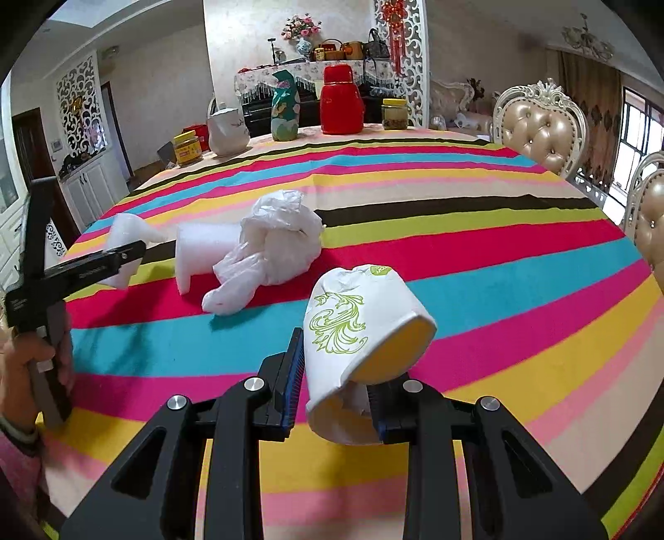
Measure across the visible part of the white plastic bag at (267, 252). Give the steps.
True size ≈ 12.0 cm
Opposite edges: (221, 314), (304, 205)
Size in the image = √((304 − 221)² + (314 − 205)²) = 137 px
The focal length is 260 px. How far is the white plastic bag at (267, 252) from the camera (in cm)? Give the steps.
Distance = focal length × true size / size in the image = 260 × 12.0 / 137 = 22.8 cm
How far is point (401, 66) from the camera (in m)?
1.838
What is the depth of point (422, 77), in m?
1.686
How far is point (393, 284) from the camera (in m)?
0.092
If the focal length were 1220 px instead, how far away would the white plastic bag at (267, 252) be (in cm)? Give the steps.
Distance = focal length × true size / size in the image = 1220 × 12.0 / 137 = 106.9 cm
